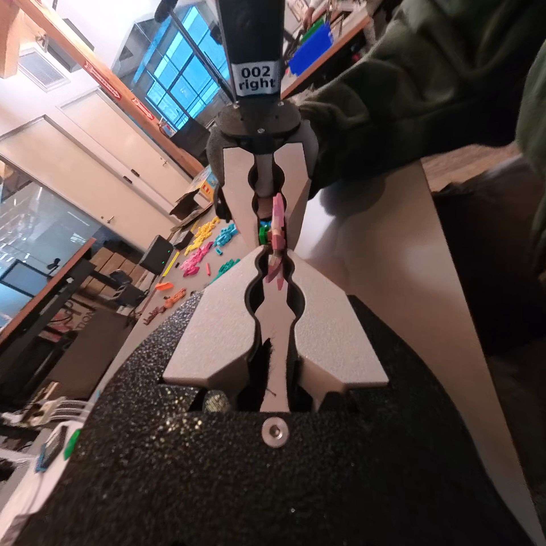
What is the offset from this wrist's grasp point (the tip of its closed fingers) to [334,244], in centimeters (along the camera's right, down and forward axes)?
(6.7, -1.6, 10.0)

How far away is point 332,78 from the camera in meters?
1.64

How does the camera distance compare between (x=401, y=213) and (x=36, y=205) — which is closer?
(x=401, y=213)

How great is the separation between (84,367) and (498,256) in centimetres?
75.4

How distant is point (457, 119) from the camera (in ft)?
0.75

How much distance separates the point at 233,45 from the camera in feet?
0.54

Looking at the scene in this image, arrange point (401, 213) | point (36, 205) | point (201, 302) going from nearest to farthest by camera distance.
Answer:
point (201, 302), point (401, 213), point (36, 205)

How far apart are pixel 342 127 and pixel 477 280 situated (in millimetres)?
219

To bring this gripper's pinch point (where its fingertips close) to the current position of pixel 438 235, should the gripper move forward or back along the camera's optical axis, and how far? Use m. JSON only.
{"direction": "forward", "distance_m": 0.028}

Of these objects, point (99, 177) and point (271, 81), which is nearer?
point (271, 81)

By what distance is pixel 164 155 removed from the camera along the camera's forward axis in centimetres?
495.5

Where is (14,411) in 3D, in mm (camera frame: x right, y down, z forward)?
(-1807, 969, 1604)

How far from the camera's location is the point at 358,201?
10.67 inches

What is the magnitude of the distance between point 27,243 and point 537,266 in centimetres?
447.9

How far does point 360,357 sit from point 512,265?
0.871ft

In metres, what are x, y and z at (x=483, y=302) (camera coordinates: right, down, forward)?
(0.216, 0.031, 0.235)

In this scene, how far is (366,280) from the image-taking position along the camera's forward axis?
0.649 feet

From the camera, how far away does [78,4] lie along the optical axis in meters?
3.32

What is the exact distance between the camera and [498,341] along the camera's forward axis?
222mm

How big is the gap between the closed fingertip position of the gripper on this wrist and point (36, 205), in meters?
4.55

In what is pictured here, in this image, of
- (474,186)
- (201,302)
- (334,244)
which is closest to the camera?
(201,302)

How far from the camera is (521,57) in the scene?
18.2 cm

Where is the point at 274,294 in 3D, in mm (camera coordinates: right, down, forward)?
(2, 25, 269)

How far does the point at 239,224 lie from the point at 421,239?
148mm

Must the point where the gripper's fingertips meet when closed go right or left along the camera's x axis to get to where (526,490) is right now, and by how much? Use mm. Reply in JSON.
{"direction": "right", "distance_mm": 101}

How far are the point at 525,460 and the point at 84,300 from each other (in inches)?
176.69

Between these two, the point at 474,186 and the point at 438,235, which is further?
the point at 474,186
